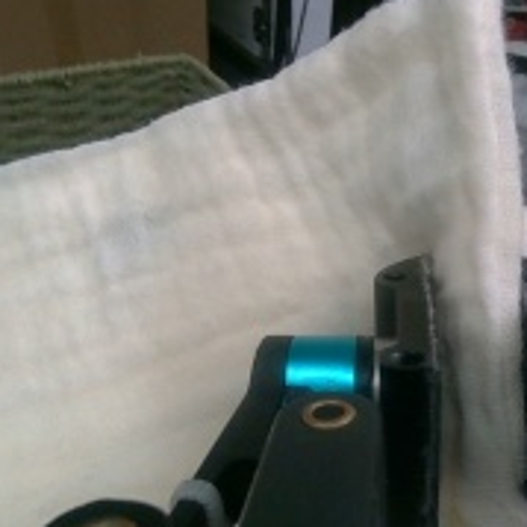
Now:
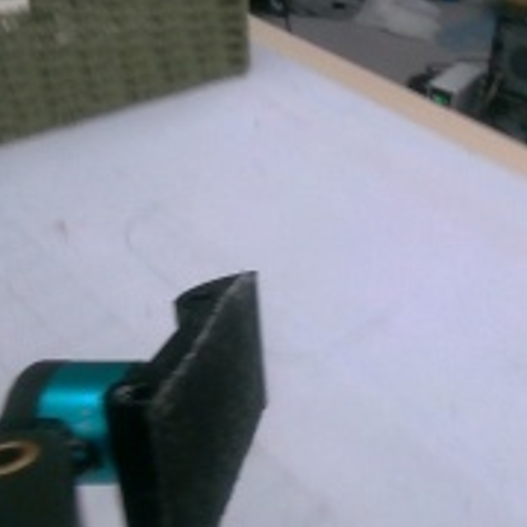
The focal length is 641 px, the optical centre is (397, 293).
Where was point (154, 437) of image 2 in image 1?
on the gripper
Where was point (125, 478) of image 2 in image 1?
on the gripper
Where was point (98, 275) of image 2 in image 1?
out of view
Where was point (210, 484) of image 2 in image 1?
on the gripper
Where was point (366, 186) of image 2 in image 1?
out of view
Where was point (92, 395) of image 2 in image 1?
on the gripper
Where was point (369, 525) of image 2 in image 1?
out of view
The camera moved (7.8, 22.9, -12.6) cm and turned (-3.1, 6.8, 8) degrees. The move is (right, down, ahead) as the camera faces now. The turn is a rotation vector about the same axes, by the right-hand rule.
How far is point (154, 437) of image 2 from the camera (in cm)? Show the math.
Match in image 1: it moves with the camera, so can't triangulate
Estimated depth ≈ 6.7 cm
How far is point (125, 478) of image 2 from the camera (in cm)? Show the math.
Match in image 1: it moves with the camera, so can't triangulate
Estimated depth ≈ 6.8 cm
